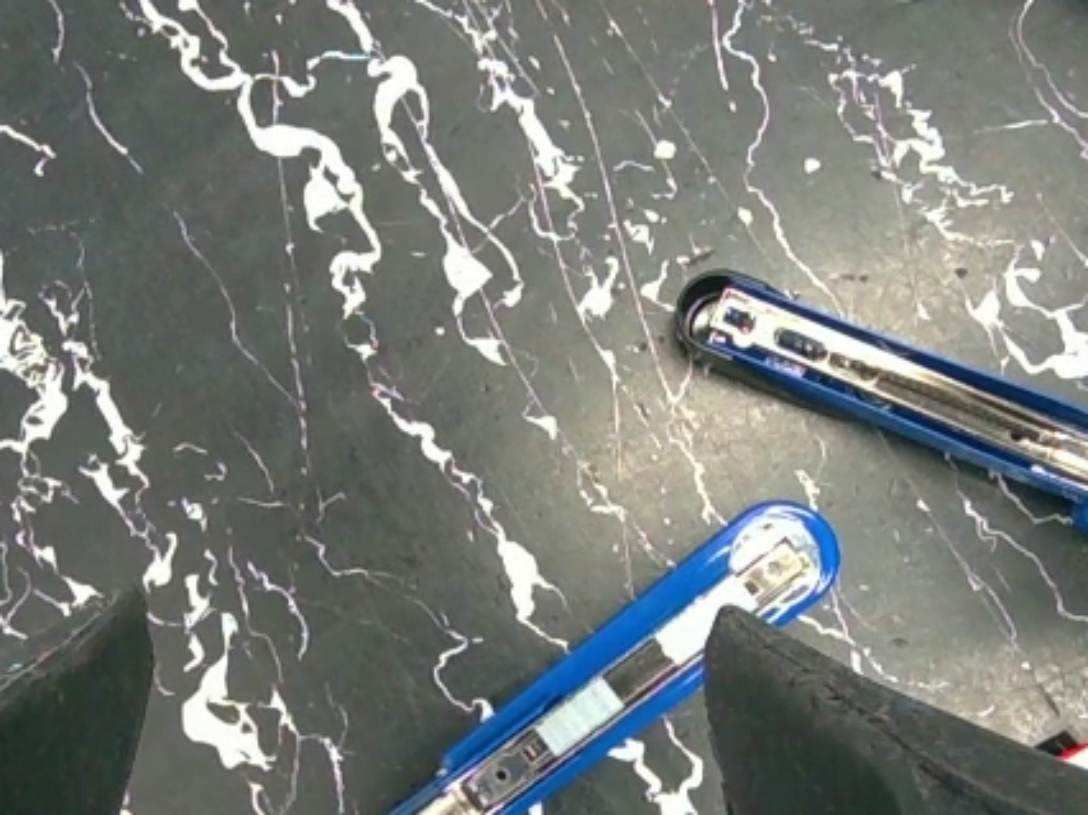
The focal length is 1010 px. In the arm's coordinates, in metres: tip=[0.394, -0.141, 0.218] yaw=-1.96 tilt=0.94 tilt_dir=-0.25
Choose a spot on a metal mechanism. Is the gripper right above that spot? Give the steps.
Metal mechanism: at (772, 563)
Where the gripper would land: (542, 584)
Gap right in the image: about 0.075 m
Gap up in the image: about 0.008 m
Image right, in the arm's axes = (cos(yaw), sin(yaw)) = (cos(-1.96), sin(-1.96)) = (-0.379, -0.925)
Image up, in the arm's axes = (-sin(yaw), cos(yaw)) = (0.925, -0.379)
Move = gap right * image right + gap up * image up = 0.075 * (-0.379, -0.925) + 0.008 * (0.925, -0.379) = (-0.021, -0.072) m
New position = tip + move = (0.394, -0.141) + (-0.021, -0.072) = (0.373, -0.213) m
Length of the move = sqrt((-0.021)^2 + (-0.072)^2) = 0.075 m
Lined up (within 0.02 m)? 0.075 >= 0.02, so no
